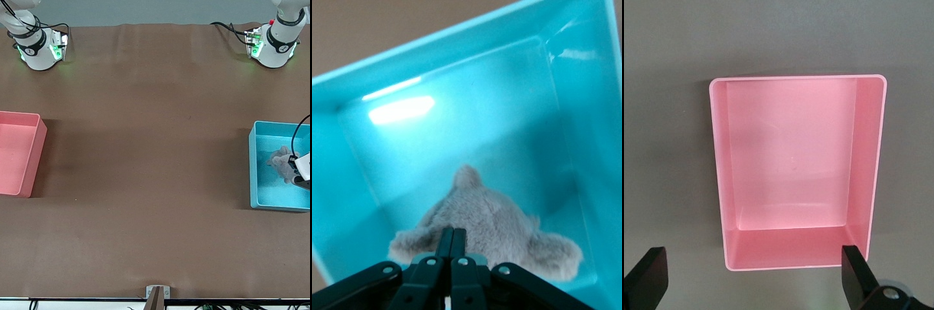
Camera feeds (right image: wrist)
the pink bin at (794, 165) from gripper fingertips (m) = 0.38
